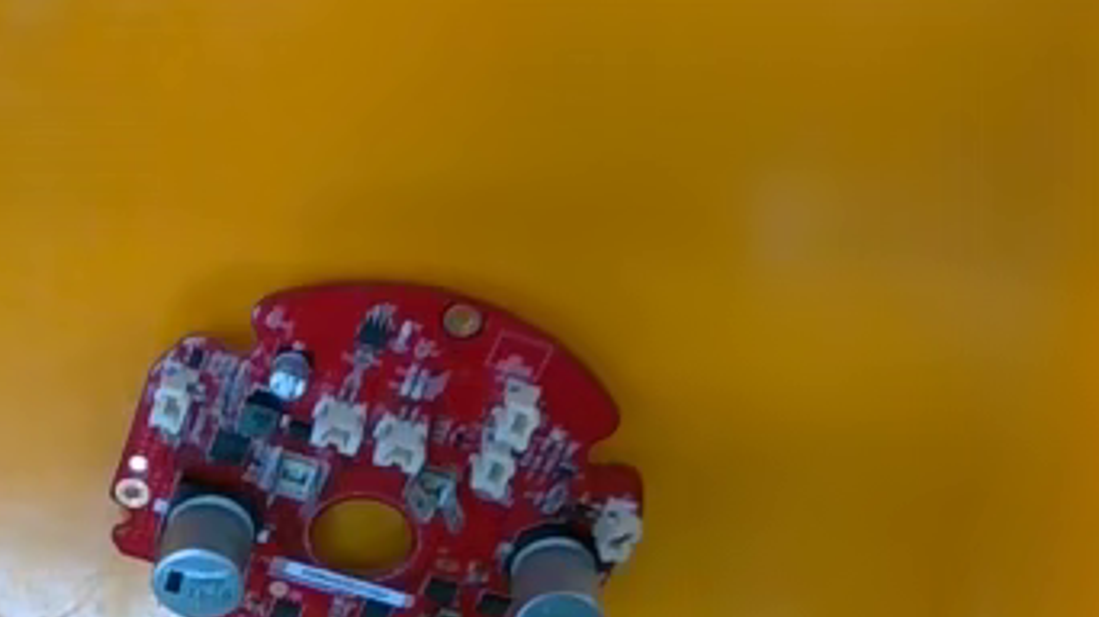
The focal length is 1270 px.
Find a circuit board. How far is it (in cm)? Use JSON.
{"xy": [480, 435], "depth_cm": 21.8}
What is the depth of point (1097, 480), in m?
0.242
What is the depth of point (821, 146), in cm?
21.7
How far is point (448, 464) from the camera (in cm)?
22.0
